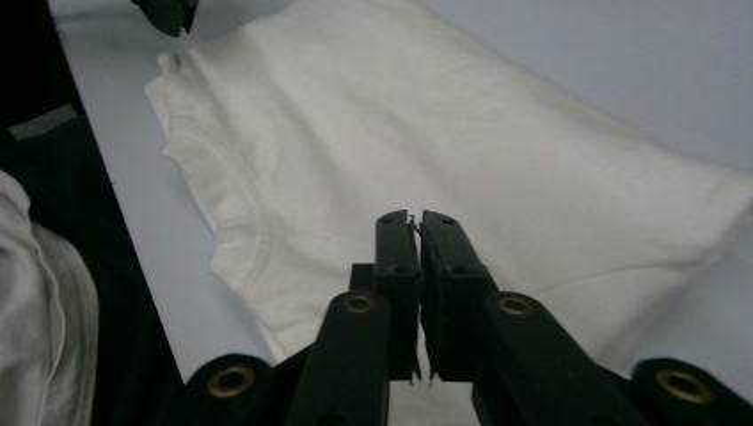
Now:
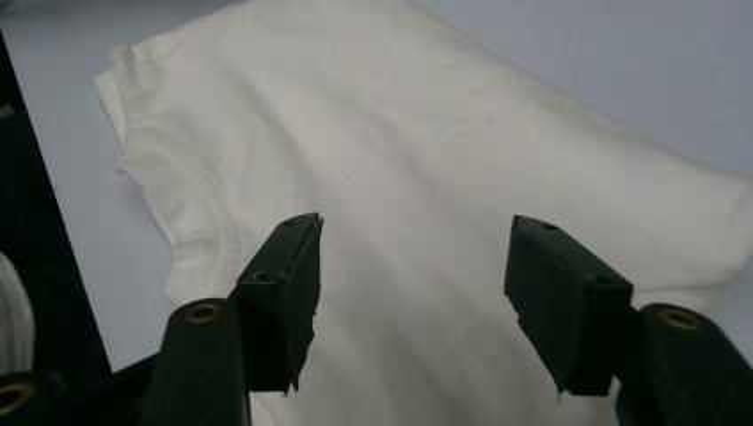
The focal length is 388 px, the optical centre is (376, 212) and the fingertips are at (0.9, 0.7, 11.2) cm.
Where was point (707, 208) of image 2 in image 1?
[687, 194]
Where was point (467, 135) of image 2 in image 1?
[475, 132]
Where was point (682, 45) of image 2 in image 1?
[682, 41]
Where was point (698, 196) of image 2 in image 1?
[680, 183]
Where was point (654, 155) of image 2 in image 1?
[642, 147]
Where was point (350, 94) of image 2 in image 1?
[369, 96]
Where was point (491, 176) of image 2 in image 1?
[494, 168]
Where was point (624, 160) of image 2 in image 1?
[614, 152]
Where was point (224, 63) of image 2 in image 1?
[258, 68]
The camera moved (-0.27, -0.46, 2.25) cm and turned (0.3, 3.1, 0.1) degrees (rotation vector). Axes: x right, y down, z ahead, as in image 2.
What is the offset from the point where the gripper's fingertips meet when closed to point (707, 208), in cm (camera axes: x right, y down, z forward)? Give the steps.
Same point in image 1: (687, 194)
Lens distortion: small
Without the rotation = (687, 194) rotated by (-0.3, -3.1, -0.1) degrees = (654, 196)
Parallax in x = 654 - 707 = -53 px
Pixels from centre = 654 - 376 = 278 px
Depth = (focal length * move right - pixels from centre * move ahead) / parallax = (388 * (-0.27) - 278 * 2.25) / (-53) = (-104.76 - 625.5) / (-53) = -730.26 / (-53) = 13.8 cm
Right of the camera = (x - centre x) * depth / focal length = (707 - 376) * 13.8 / 388 = 11.8 cm
Down from the camera = (y - centre y) * depth / focal length = (208 - 212) * 13.8 / 388 = -0.1 cm
Offset = (right, down, depth) - fingertips = (11.8, -0.1, 13.8) - (0.9, 0.7, 11.2) = (10.9, -0.8, 2.6) cm
Between the fingers? no
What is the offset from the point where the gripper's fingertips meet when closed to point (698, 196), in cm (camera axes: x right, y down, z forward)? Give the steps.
Same point in image 1: (680, 183)
Lens distortion: small
Without the rotation = (680, 183) rotated by (-0.3, -3.1, -0.1) degrees = (647, 186)
Parallax in x = 647 - 698 = -51 px
Pixels from centre = 647 - 376 = 271 px
Depth = (focal length * move right - pixels from centre * move ahead) / parallax = (388 * (-0.27) - 271 * 2.25) / (-51) = (-104.76 - 609.75) / (-51) = -714.51 / (-51) = 14.0 cm
Right of the camera ~ 11.8 cm
Down from the camera ~ -0.6 cm
Offset = (right, down, depth) - fingertips = (11.8, -0.6, 14.0) - (0.9, 0.7, 11.2) = (10.9, -1.3, 2.8) cm
Between the fingers? no
